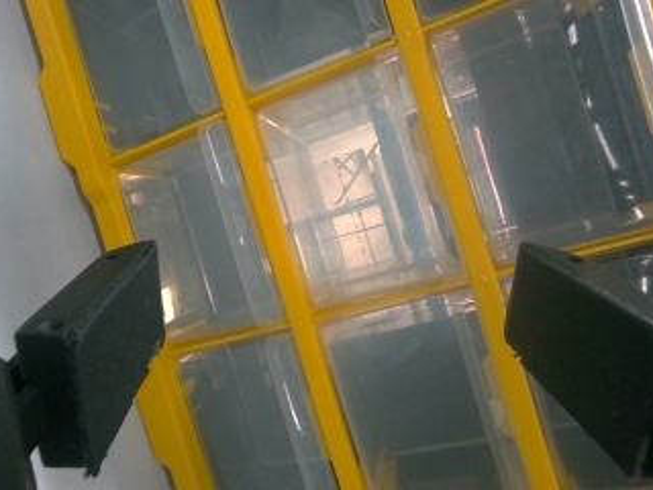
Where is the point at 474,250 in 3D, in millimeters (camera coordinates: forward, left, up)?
(218, -70, -2)

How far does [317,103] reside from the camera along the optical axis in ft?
0.770

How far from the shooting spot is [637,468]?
2.79 inches

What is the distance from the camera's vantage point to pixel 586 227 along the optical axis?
0.687 ft

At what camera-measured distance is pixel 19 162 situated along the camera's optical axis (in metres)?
0.229

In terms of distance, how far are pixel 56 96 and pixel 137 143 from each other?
56 mm

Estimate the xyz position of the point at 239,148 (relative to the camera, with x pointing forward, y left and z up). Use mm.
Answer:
(238, 47, 53)

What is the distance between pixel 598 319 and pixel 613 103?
0.546ft

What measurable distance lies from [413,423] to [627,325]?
187 mm

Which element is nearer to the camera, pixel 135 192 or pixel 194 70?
pixel 194 70

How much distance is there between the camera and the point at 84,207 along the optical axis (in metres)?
0.265

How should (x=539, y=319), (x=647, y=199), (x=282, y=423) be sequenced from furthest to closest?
(x=282, y=423) → (x=647, y=199) → (x=539, y=319)

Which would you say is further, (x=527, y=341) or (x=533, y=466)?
(x=533, y=466)

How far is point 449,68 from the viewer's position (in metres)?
0.216

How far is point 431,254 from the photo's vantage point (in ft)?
0.745

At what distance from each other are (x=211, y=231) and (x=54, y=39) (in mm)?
148

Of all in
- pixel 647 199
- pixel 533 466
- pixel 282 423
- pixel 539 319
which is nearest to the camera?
pixel 539 319

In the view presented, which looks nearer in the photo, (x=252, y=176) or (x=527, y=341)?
(x=527, y=341)

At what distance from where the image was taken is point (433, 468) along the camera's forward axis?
240mm

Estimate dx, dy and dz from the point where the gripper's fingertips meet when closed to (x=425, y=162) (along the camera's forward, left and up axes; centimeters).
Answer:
(11.0, -4.8, 4.7)

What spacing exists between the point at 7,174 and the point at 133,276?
19.7 centimetres

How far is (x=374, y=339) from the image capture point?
23.9 centimetres

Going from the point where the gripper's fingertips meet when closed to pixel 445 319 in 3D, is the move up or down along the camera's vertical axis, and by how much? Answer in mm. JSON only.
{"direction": "down", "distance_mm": 31}

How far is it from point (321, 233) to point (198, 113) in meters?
0.094

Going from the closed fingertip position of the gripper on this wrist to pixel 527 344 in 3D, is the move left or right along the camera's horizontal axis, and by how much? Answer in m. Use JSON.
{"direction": "right", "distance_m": 0.041}

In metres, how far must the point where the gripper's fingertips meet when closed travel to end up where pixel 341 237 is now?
0.126

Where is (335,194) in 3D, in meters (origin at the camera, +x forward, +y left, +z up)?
(0.237, -0.004, 0.027)
